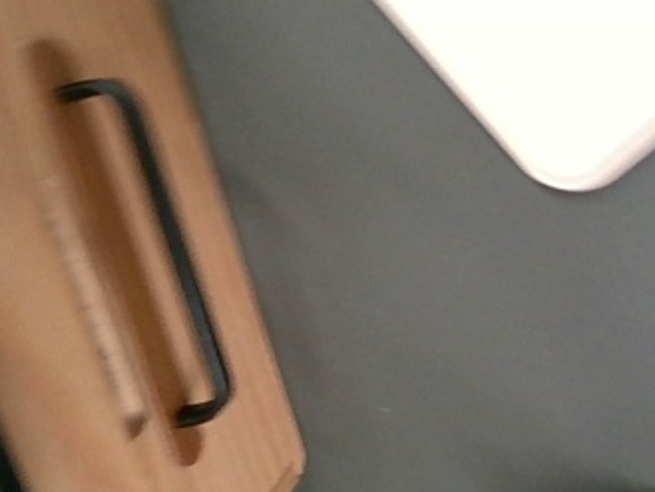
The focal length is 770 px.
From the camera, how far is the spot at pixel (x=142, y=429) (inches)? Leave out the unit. 14.4
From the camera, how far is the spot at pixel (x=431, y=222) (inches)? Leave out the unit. 18.4
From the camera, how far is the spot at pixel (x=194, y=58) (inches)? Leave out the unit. 19.1
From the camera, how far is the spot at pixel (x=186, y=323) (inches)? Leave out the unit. 16.4
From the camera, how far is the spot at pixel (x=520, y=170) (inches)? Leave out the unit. 17.5
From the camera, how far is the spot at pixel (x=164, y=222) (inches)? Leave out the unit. 14.9
